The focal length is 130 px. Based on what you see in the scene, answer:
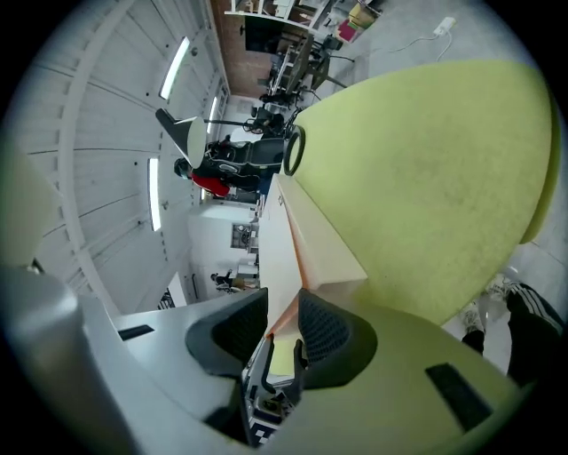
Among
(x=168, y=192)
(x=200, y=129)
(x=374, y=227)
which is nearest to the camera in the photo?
(x=374, y=227)

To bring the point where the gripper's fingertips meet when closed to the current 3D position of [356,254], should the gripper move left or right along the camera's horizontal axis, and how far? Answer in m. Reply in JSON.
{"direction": "right", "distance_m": 0.089}

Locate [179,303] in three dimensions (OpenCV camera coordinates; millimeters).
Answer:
(-3421, 2597, 3379)

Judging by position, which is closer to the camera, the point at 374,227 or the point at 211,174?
the point at 374,227

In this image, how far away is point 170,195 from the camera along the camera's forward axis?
8.919 ft

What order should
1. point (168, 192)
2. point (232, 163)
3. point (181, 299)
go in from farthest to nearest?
point (181, 299)
point (168, 192)
point (232, 163)

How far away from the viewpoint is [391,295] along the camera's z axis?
0.090m

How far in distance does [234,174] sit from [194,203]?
14.186 feet

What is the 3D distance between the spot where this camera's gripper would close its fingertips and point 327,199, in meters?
0.156

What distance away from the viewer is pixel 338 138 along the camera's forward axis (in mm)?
181

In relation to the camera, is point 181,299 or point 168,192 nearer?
point 168,192

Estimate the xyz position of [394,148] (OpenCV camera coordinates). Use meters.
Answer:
(0.104, -0.071, 0.095)

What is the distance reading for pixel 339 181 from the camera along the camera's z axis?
0.585 feet

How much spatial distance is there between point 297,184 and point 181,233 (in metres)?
4.551

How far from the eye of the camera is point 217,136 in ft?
14.145

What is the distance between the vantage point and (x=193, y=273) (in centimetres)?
426.0

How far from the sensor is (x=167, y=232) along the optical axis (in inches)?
108.01

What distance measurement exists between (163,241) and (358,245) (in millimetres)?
3899

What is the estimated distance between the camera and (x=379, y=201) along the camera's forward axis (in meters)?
0.115

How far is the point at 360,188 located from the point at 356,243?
0.209 ft

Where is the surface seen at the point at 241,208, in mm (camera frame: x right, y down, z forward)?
(-1723, -659, 5343)

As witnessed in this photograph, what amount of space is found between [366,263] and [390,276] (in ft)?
0.096

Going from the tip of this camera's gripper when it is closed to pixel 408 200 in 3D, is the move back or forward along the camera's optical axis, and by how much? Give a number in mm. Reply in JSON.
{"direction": "back", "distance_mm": 21}

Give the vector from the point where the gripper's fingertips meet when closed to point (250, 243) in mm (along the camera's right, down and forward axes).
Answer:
(-1062, 546, 4125)

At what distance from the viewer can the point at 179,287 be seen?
10.530 ft

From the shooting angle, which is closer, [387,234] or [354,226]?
[387,234]

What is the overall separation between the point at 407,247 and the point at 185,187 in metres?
4.655
